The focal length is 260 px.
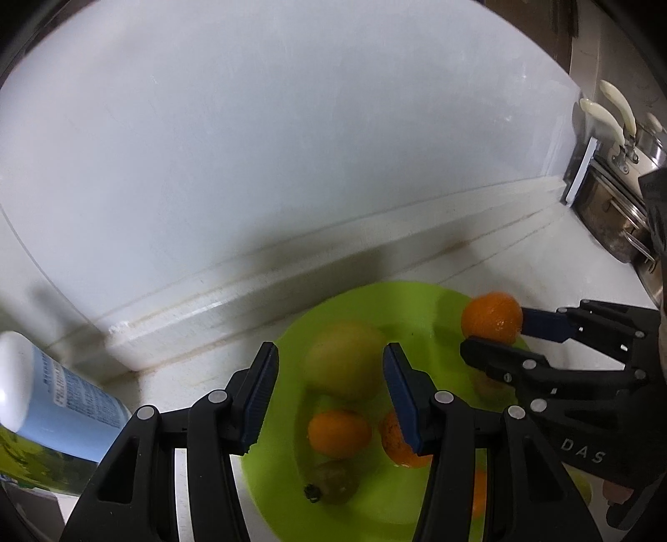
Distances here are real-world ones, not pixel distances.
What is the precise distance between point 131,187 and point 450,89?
0.673 ft

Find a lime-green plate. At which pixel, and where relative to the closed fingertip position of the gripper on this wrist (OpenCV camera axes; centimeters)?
[417, 304], offset (6.6, -1.9, 5.7)

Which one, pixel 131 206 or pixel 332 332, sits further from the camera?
pixel 332 332

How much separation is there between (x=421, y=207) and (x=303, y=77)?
0.146 meters

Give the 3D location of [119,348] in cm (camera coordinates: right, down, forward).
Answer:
(-16.3, 5.0, 14.2)

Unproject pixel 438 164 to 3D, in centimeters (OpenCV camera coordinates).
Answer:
(8.6, -9.5, 17.6)

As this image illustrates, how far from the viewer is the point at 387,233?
197mm

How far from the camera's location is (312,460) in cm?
12.8

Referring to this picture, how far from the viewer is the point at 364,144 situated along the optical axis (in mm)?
140

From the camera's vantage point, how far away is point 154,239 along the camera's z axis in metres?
0.120

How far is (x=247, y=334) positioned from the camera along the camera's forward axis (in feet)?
0.636

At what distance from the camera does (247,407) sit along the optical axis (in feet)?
0.229

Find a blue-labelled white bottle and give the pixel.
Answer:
(45, 395)

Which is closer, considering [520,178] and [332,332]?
[332,332]

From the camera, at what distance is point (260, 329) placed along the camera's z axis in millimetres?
197

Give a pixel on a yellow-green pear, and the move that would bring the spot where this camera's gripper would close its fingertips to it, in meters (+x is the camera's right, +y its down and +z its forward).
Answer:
(343, 360), offset (0.008, 0.009, 0.008)

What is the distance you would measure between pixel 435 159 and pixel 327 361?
16.6 cm

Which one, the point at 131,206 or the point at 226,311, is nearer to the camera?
the point at 131,206

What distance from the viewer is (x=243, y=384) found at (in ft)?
0.262

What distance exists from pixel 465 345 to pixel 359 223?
11.4cm
